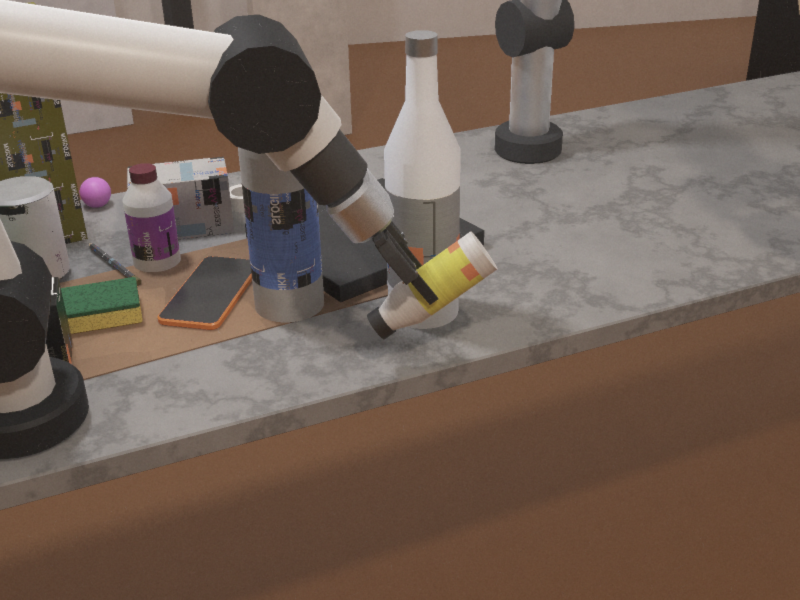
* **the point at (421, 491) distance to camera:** 1.75 m
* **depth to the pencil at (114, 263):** 1.17 m
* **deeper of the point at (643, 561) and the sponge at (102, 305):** The point at (643, 561)
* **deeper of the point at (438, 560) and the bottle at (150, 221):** The point at (438, 560)
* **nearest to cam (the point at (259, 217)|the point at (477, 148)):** The point at (259, 217)
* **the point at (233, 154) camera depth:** 3.10 m
